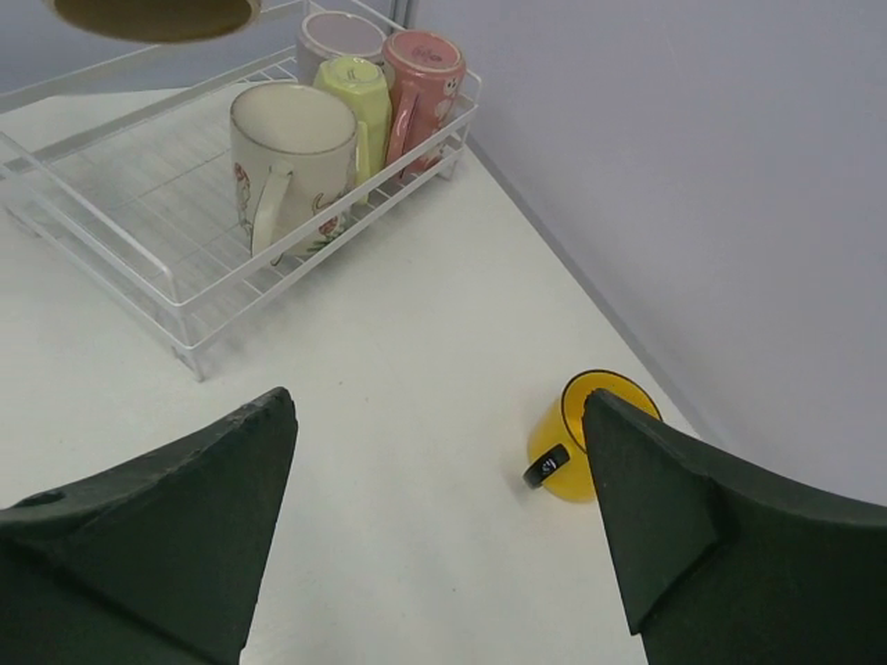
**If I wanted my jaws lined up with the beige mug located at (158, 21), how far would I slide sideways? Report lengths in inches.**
It's 5.5 in to the left.

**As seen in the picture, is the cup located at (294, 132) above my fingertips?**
Yes.

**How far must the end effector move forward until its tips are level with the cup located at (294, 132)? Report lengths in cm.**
The cup located at (294, 132): 31.2 cm.

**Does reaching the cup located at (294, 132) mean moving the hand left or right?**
Left, no doubt.

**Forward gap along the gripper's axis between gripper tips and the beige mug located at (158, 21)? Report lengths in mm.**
Estimated 203 mm.

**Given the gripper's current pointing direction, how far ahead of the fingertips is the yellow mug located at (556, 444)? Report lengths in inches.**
Roughly 4.8 in.

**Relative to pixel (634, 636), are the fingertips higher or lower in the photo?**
In the photo, the fingertips appear higher than pixel (634, 636).

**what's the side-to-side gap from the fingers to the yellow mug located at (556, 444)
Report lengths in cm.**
Something like 8.8 cm to the right.

